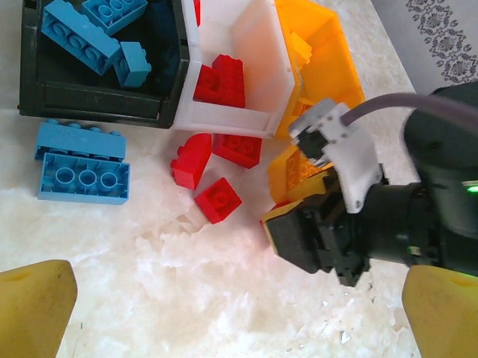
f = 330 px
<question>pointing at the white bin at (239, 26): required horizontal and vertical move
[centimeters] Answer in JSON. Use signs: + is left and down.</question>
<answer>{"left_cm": 0.0, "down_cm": -3.9}</answer>
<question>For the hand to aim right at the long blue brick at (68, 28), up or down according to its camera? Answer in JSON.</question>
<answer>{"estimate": "up"}</answer>
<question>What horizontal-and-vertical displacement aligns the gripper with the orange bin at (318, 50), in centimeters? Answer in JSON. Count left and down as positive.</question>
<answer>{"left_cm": -11.2, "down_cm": -0.5}</answer>
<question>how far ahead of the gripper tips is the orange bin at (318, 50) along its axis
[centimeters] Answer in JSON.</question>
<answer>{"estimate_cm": 41.9}</answer>
